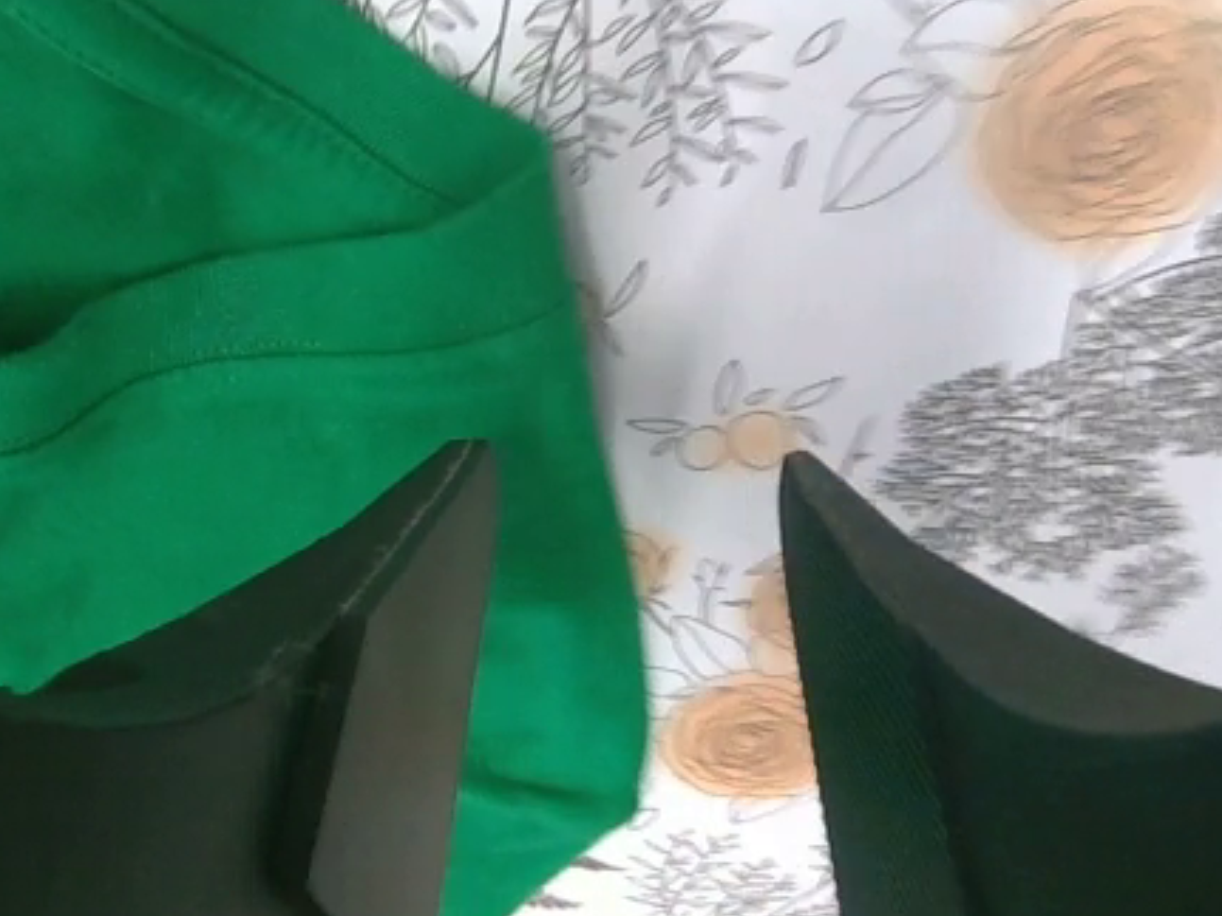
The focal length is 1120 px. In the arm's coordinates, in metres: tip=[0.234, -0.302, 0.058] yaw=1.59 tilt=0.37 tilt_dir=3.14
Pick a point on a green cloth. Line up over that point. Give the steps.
Green cloth: at (140, 259)
Going straight down, the gripper lands at: (629, 322)
Offset right in the picture ≈ -0.070 m
Offset up in the picture ≈ 0.021 m
Picture right, in the arm's axes = (cos(yaw), sin(yaw)) = (cos(1.59), sin(1.59)) = (-0.019, 1.000)
Picture up, in the arm's axes = (-sin(yaw), cos(yaw)) = (-1.000, -0.019)
Move = offset right · picture right + offset up · picture up = -0.070 · (-0.019, 1.000) + 0.021 · (-1.000, -0.019) = (-0.020, -0.070) m
Goal = tip + move = (0.234, -0.302) + (-0.020, -0.070) = (0.214, -0.372) m
Length of the move = √((-0.020)² + (-0.070)²) = 0.073 m
Lined up already (within 0.02 m)? 0.073 ≥ 0.02, so no
